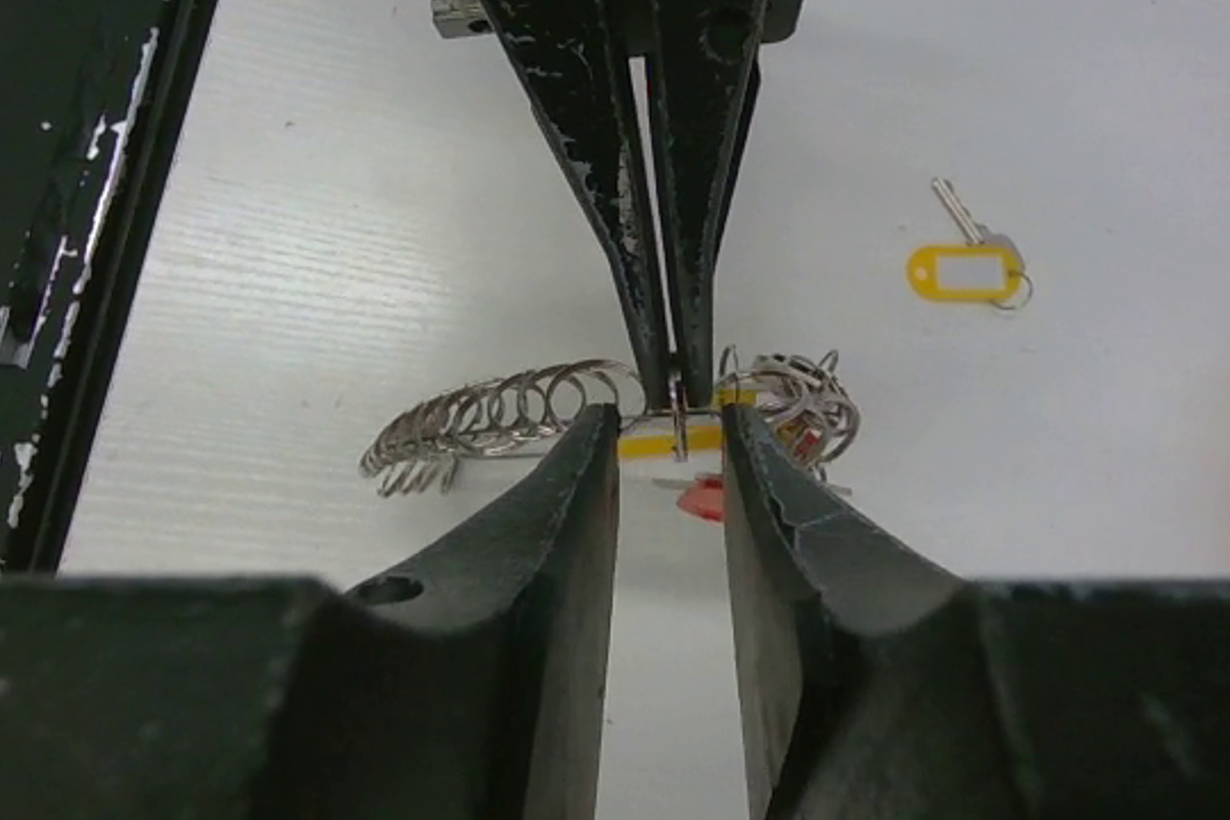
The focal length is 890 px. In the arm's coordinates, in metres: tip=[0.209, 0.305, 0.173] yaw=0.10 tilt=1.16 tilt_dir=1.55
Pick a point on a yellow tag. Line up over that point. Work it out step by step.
Yellow tag: at (944, 272)
Going straight down, the gripper lands at: (551, 485)
Offset right in the picture ≈ 0.153 m
Offset up in the picture ≈ 0.086 m
Picture right, in the arm's axes = (cos(yaw), sin(yaw)) = (cos(0.10), sin(0.10)) = (0.995, 0.100)
Picture up, in the arm's axes = (-sin(yaw), cos(yaw)) = (-0.100, 0.995)
Move = offset right * picture right + offset up * picture up = 0.153 * (0.995, 0.100) + 0.086 * (-0.100, 0.995) = (0.144, 0.101) m
Goal = tip + move = (0.209, 0.305) + (0.144, 0.101) = (0.353, 0.406) m
Length of the move = sqrt(0.144^2 + 0.101^2) = 0.176 m
Already lined up (within 0.02 m)? 0.176 >= 0.02, so no
